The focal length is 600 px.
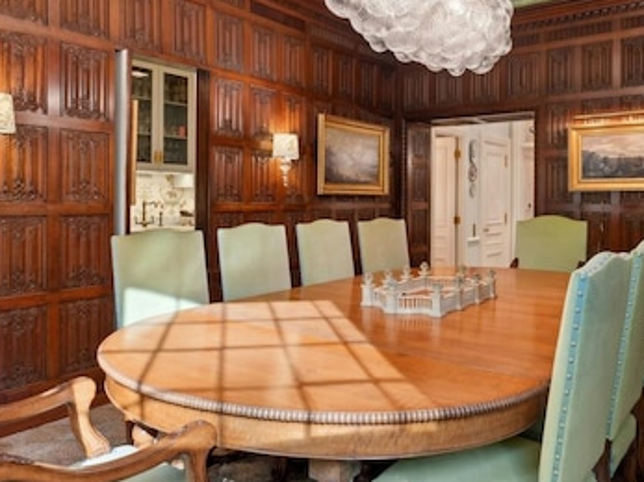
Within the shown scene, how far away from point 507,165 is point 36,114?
7.25 metres

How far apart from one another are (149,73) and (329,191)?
74.5 inches

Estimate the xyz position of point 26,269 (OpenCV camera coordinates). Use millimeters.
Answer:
(-1657, 153, 3622)

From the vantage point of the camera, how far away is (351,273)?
388 cm

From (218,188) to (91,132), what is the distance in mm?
1035

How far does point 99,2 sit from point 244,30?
47.6 inches

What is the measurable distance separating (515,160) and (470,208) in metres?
1.50

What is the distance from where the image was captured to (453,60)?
3174mm

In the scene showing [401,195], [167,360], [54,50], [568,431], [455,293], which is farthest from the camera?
[401,195]

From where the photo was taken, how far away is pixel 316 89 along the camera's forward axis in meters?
5.42

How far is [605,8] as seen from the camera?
5.07m

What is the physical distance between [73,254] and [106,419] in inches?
39.3

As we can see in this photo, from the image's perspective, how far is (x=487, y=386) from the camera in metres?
1.54

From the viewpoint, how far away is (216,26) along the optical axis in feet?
14.9

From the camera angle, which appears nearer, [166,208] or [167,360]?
[167,360]

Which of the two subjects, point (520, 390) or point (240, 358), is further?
point (240, 358)

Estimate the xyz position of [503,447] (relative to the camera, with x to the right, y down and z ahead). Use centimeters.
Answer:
(52, 59, 169)

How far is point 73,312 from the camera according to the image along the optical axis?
3.84m

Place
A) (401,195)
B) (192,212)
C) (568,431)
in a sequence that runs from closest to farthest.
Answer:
(568,431), (192,212), (401,195)

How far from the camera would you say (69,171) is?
12.3 ft

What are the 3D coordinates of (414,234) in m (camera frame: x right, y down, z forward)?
(1.06, -0.08, 6.63)

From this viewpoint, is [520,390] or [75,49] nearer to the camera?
[520,390]

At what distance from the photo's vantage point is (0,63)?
136 inches
